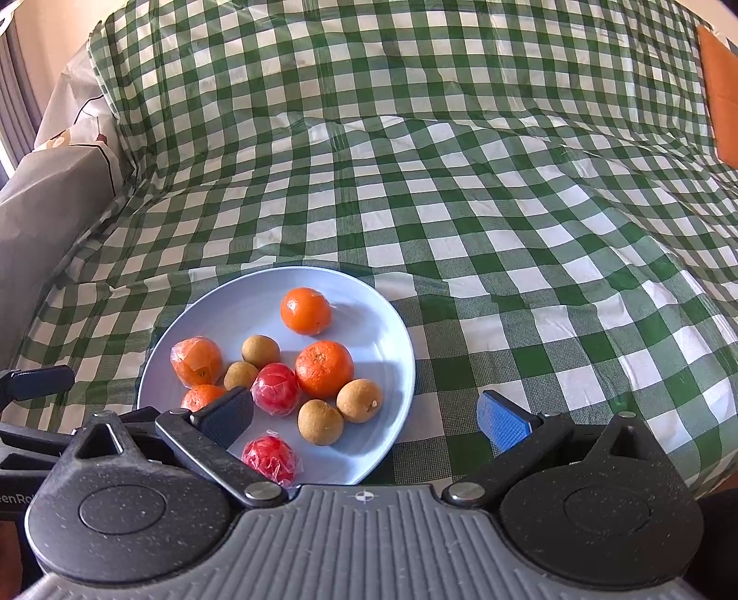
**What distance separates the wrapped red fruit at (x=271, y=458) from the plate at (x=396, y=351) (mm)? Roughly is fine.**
102 millimeters

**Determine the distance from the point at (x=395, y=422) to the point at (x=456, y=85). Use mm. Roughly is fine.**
559 millimeters

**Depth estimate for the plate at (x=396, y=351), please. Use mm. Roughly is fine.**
220 millimeters

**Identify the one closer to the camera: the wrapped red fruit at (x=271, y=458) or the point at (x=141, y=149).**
The wrapped red fruit at (x=271, y=458)

